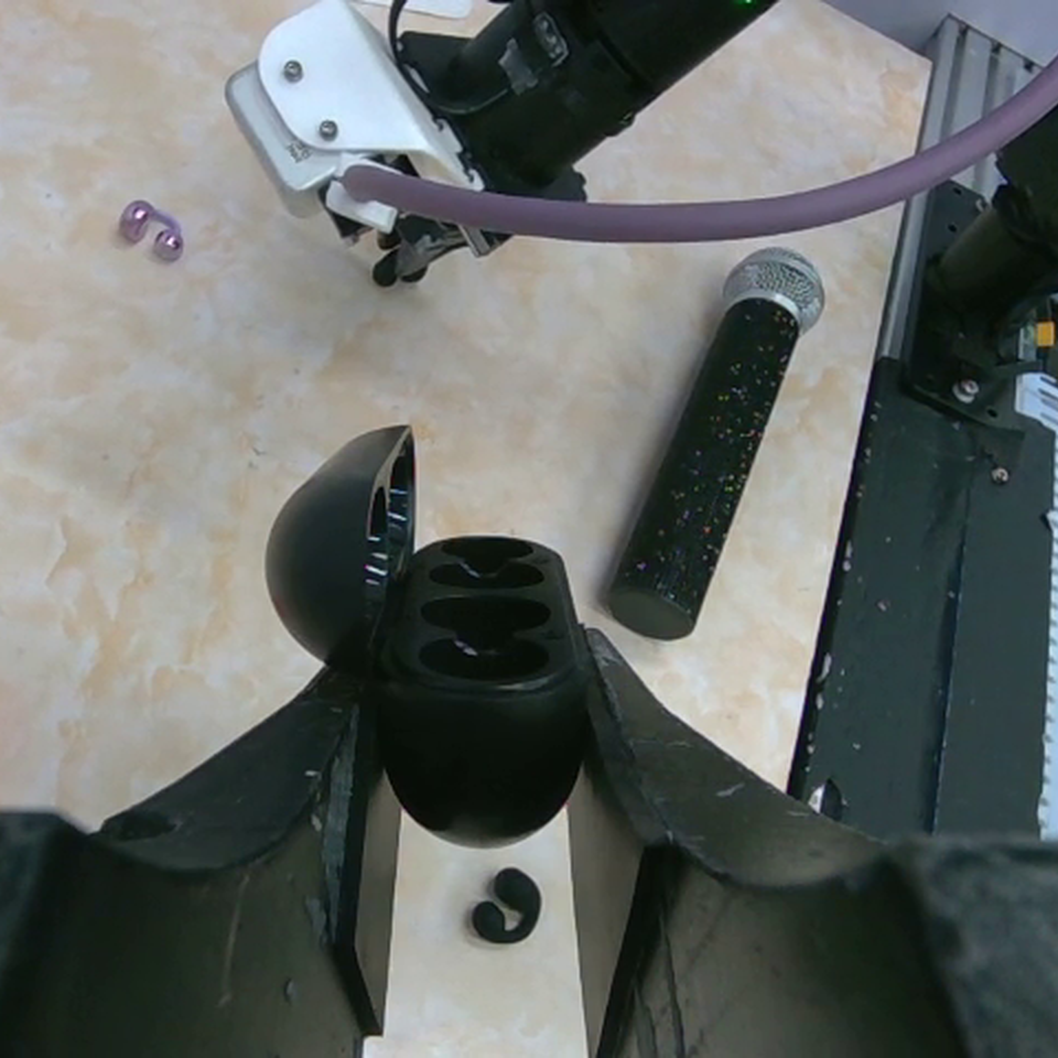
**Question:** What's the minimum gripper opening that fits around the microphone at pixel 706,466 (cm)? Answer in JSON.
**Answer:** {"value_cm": 3.8}

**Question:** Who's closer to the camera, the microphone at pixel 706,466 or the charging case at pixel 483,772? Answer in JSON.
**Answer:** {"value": "charging case"}

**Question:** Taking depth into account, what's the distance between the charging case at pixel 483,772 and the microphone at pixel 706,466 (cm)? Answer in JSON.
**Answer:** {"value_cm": 34.8}

